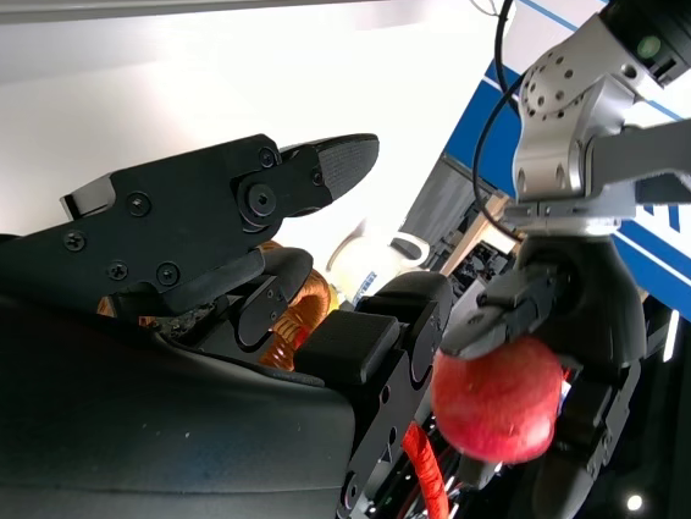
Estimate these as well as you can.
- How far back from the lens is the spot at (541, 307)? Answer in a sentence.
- I'd estimate 27.6 centimetres.
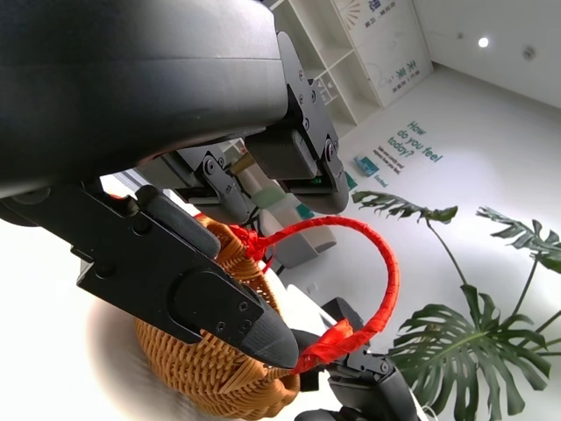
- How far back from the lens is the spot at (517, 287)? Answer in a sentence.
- I'd estimate 238.8 centimetres.
